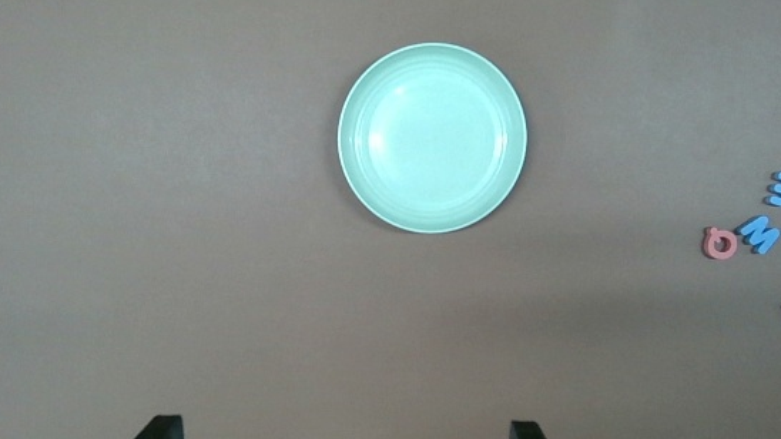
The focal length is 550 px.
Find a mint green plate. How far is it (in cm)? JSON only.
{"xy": [432, 123], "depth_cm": 60.3}
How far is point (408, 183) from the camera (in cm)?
60.9
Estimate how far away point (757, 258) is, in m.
0.617
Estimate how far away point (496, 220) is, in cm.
61.8
